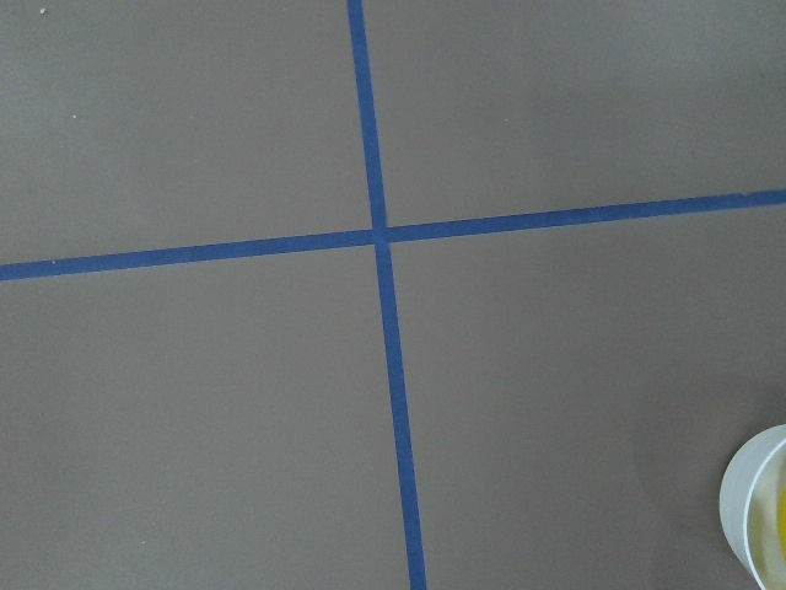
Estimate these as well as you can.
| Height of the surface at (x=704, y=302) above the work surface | 0.0 cm |
